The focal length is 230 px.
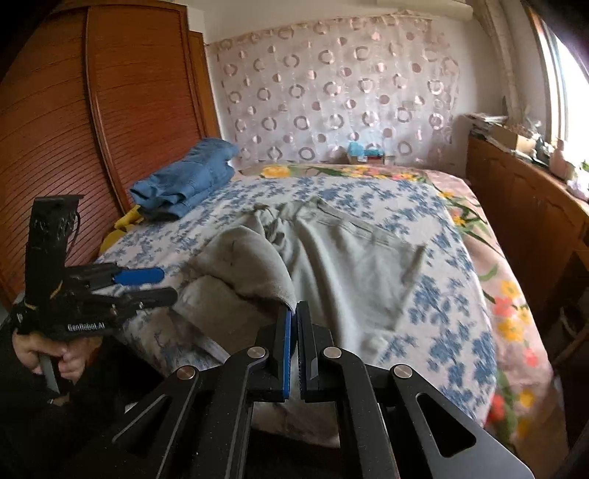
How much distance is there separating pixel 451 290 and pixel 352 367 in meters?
0.234

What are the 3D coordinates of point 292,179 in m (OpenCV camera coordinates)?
(0.005, -0.193, 0.576)

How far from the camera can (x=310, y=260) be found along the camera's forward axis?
0.305 m

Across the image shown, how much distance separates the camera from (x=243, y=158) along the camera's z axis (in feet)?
7.487

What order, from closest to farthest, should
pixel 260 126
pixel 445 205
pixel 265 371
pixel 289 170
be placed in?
pixel 265 371, pixel 445 205, pixel 289 170, pixel 260 126

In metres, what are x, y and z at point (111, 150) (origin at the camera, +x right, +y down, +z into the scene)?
(-0.725, -0.430, 0.673)

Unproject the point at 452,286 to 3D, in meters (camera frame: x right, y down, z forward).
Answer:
(0.198, 0.036, 0.235)

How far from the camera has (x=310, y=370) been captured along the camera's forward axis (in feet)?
0.248

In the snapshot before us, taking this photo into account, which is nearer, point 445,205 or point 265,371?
point 265,371

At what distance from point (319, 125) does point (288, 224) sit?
1883 millimetres

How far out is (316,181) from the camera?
546mm

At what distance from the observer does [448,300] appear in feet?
0.728

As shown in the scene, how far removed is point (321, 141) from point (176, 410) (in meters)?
2.217

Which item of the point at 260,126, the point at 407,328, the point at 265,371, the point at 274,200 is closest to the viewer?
the point at 265,371

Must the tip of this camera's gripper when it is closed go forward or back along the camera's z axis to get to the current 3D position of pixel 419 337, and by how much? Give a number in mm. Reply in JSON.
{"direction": "forward", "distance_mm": 68}

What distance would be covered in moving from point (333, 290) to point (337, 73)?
2066mm

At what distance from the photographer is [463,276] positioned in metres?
0.244

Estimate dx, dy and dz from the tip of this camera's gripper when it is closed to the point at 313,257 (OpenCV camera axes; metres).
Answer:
(0.030, -0.036, 0.179)

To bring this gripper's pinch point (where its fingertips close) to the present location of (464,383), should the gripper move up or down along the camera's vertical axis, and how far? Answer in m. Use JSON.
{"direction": "down", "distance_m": 0.079}

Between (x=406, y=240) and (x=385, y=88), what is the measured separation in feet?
6.282

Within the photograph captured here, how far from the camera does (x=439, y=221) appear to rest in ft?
1.130

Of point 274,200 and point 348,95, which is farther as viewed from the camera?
point 348,95

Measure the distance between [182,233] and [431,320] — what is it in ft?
1.403

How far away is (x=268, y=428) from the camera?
0.500ft

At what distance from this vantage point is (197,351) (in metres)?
0.210

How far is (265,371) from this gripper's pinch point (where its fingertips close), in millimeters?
54

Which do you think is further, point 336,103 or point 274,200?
point 336,103
